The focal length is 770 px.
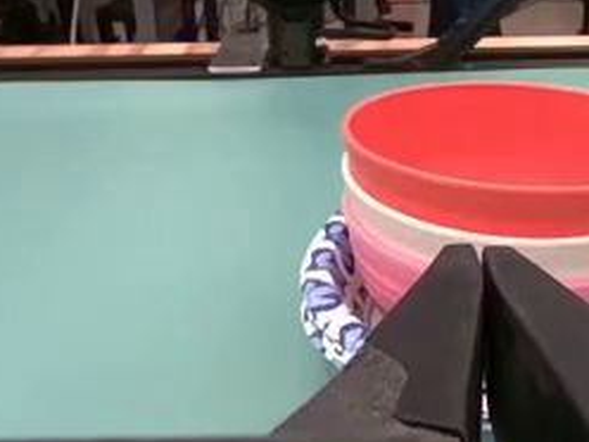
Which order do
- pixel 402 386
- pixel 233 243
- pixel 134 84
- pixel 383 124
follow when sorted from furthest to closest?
pixel 134 84 > pixel 233 243 > pixel 383 124 > pixel 402 386

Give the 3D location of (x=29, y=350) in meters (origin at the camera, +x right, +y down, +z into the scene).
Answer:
(-0.128, 0.062, 0.407)

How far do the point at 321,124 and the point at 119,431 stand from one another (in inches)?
14.18

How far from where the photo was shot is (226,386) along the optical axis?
0.372m

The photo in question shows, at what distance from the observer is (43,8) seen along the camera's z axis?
2731mm

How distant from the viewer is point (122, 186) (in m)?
0.567

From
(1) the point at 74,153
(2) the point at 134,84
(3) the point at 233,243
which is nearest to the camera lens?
(3) the point at 233,243

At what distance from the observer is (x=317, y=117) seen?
67.2 centimetres

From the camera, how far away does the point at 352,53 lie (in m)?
0.806

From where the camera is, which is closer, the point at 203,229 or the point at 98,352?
the point at 98,352

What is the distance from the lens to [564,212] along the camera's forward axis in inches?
10.66

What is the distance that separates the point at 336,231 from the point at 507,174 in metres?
0.098

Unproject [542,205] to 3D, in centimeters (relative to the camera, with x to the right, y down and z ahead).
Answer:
(9.0, -0.5, 27.1)

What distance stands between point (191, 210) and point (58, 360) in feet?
0.510

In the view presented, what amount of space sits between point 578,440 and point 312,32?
70.4cm

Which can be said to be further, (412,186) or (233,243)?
(233,243)

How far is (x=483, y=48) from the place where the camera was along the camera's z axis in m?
0.806

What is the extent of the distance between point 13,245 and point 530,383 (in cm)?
46.6

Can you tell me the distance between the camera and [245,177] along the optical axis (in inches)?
22.40

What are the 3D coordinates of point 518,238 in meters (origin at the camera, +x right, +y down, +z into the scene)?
(0.083, 0.007, 0.277)

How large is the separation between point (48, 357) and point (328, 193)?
216 mm

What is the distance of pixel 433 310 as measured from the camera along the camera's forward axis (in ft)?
0.273

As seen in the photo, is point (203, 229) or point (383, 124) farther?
point (203, 229)
